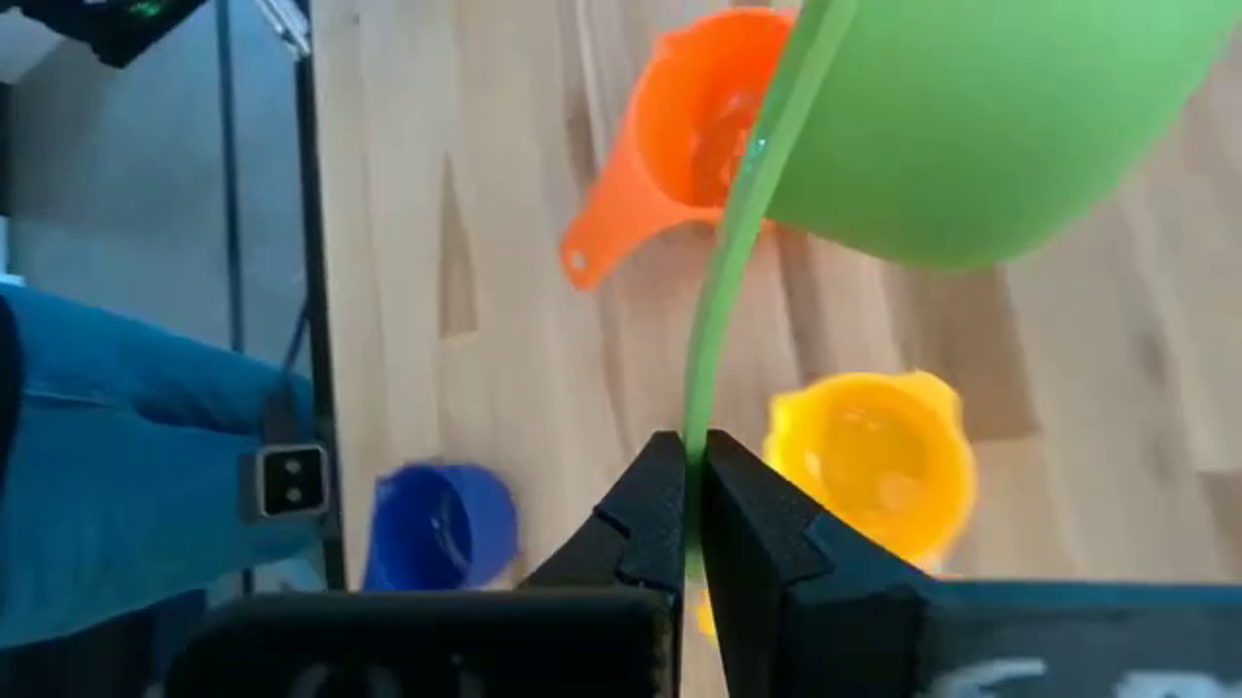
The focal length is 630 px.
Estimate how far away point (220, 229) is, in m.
2.057
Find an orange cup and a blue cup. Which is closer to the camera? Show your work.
Orange cup: pixel (695, 99), depth ~ 28.6 cm
Blue cup: pixel (447, 536), depth ~ 36.3 cm
Depths: 28.6 < 36.3
Closer to the camera: orange cup
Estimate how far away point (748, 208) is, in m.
0.087
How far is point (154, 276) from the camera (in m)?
2.237
